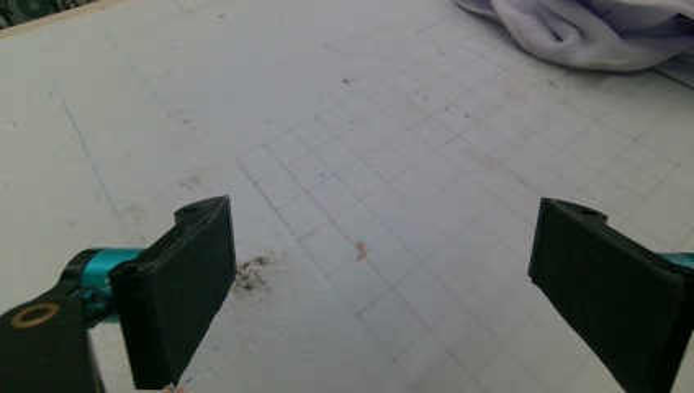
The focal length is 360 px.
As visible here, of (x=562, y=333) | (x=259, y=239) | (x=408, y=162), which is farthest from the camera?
(x=408, y=162)

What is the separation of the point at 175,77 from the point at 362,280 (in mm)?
216

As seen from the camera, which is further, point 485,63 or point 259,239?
point 485,63

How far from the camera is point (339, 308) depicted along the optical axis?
0.524ft

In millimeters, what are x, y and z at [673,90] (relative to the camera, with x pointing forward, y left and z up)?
(243, -225, 73)

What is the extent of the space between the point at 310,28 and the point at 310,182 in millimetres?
172

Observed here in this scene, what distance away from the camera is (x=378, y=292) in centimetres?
16.4

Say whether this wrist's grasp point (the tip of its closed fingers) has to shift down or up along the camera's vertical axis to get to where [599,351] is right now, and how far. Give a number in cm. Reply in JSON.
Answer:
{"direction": "down", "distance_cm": 2.5}

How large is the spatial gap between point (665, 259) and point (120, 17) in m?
0.421

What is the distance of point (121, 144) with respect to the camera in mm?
227

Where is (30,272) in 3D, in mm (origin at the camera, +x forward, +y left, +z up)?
(174, 157, -38)

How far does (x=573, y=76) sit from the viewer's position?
256 millimetres

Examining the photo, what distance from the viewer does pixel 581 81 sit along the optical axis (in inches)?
9.94

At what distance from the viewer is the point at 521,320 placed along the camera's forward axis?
0.506ft

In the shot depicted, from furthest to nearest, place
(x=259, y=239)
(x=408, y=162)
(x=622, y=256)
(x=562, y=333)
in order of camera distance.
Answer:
(x=408, y=162) → (x=259, y=239) → (x=562, y=333) → (x=622, y=256)

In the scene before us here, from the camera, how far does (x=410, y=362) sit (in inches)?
5.72

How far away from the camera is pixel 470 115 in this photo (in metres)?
0.234

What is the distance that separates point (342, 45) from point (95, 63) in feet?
0.659

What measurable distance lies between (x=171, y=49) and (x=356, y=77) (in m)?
0.160

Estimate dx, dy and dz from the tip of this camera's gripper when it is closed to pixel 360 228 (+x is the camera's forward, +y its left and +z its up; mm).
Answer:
(71, 3, -9)

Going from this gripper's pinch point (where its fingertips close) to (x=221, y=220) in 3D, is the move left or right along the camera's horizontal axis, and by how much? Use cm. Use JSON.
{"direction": "left", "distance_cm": 4.4}

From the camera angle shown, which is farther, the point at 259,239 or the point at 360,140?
the point at 360,140

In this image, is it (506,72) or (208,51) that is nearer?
(506,72)

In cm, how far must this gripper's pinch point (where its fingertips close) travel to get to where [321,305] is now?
6.6

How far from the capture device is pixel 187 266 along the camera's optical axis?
0.250ft

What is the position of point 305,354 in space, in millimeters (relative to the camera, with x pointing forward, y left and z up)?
(148, 18, -66)

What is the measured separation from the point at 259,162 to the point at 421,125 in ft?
0.345
